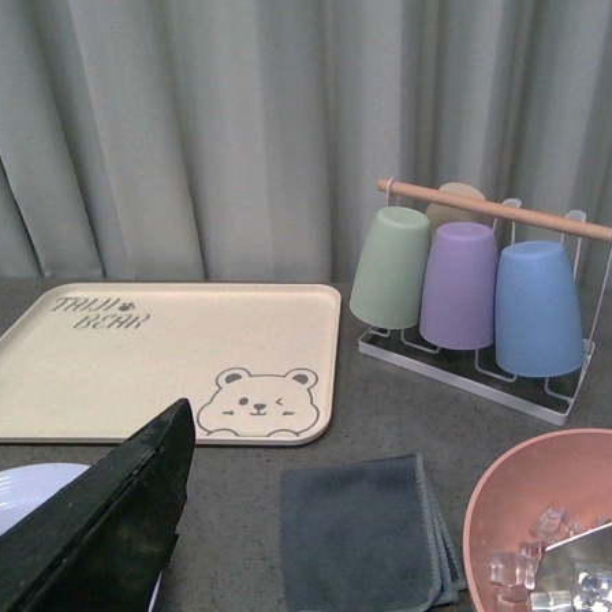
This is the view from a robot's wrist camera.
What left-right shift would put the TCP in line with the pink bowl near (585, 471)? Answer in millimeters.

right 147 millimeters

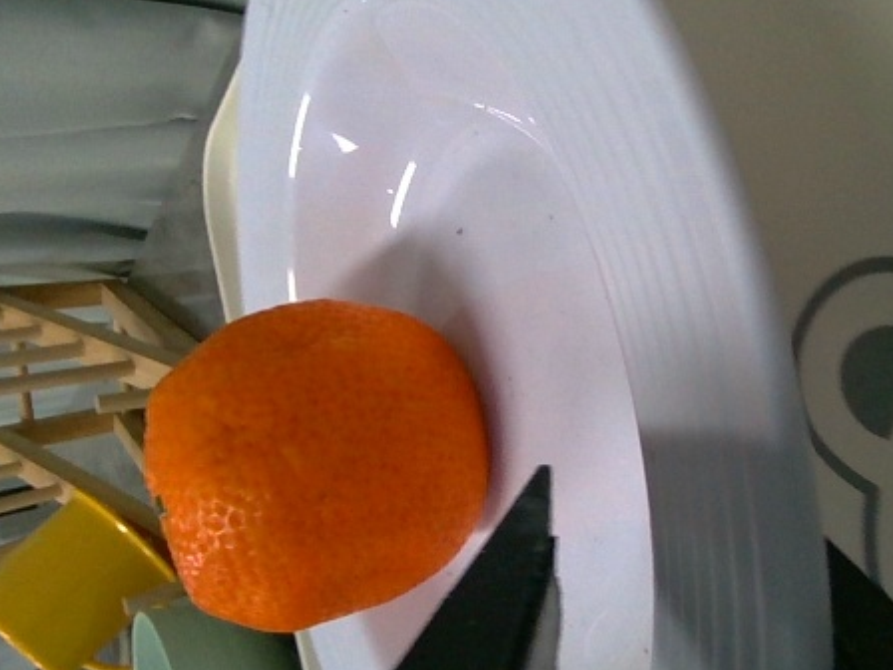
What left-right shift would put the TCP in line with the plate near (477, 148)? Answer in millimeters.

left 26 millimeters

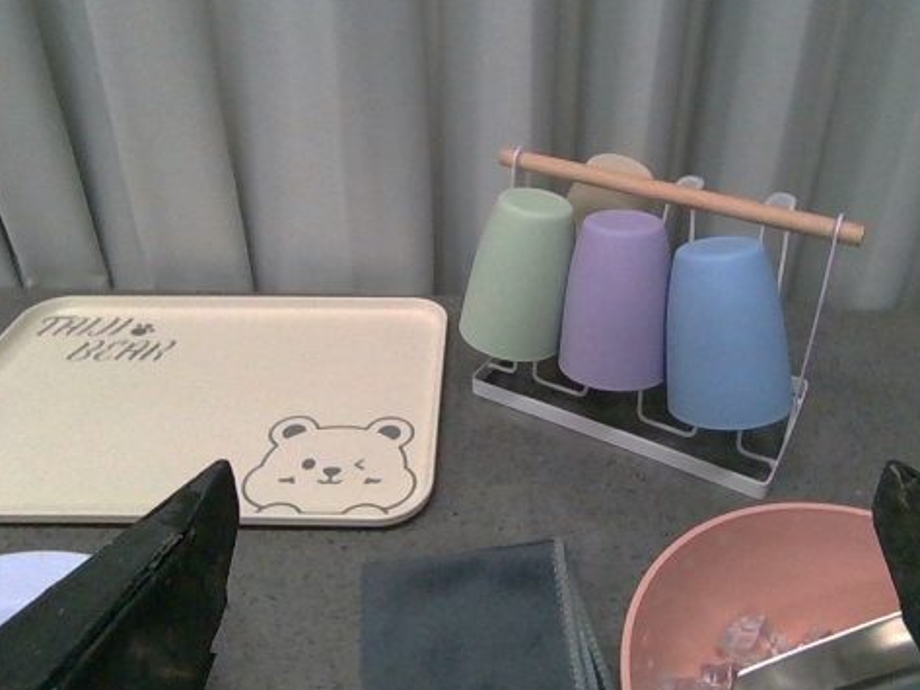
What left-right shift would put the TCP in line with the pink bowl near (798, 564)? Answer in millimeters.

right 149 millimeters

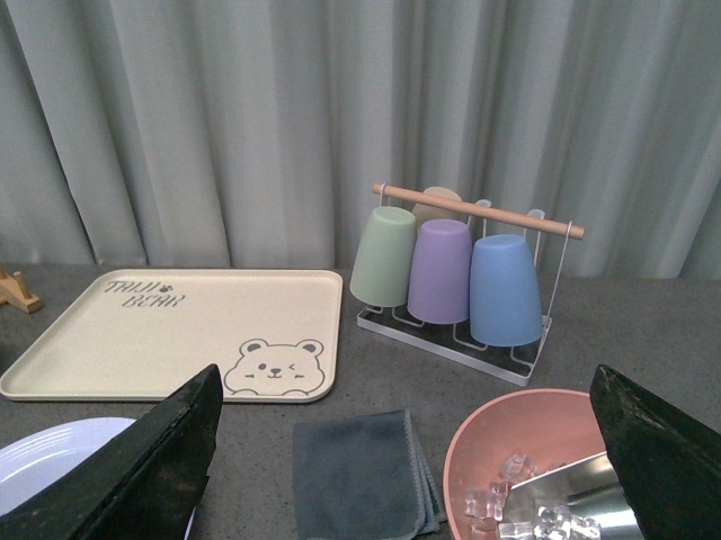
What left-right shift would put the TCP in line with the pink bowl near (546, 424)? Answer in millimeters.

right 149 millimeters

